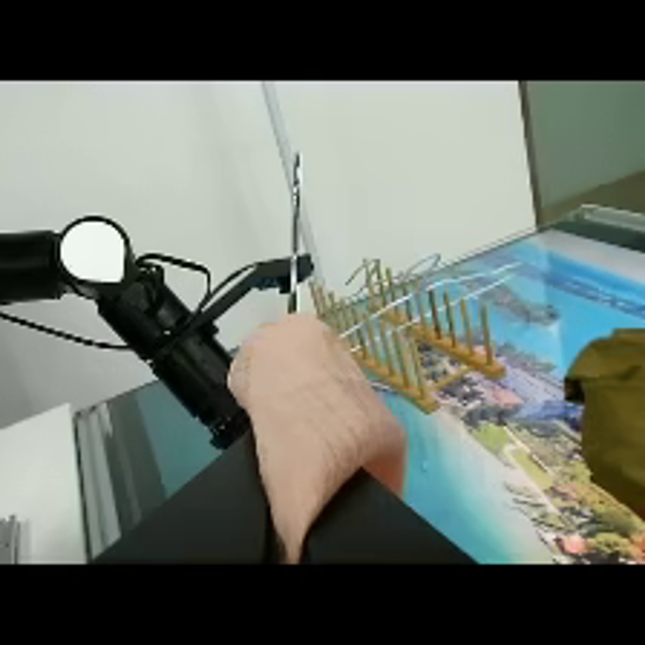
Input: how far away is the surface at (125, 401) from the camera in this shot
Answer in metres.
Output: 1.14
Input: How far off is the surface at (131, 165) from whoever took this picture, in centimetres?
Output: 141
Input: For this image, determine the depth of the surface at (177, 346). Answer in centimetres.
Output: 58
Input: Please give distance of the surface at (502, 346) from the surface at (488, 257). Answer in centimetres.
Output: 41
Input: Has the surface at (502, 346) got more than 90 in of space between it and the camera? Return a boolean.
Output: false
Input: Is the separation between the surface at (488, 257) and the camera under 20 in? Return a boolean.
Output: false
